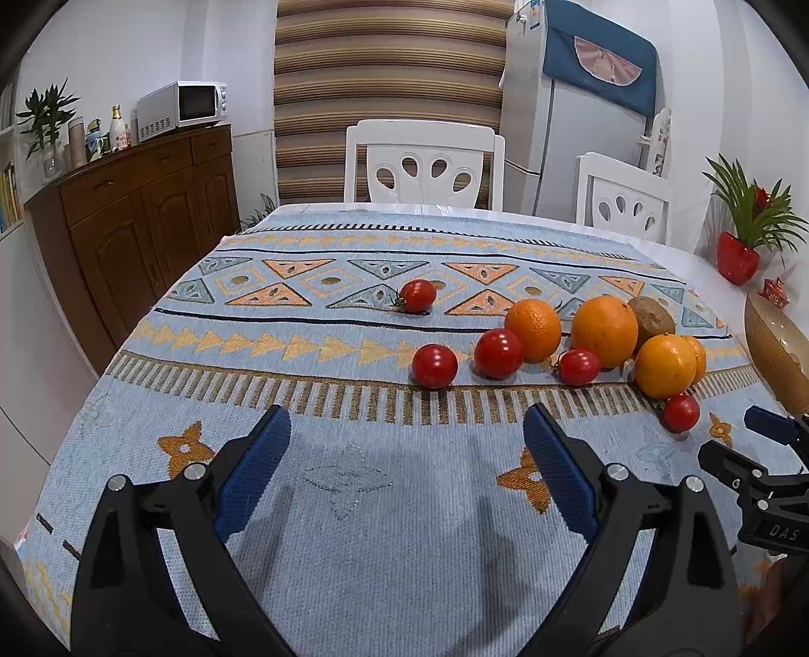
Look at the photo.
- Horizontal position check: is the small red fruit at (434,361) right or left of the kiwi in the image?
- left
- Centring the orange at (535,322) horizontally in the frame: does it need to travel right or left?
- left
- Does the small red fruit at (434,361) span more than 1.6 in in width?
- nope
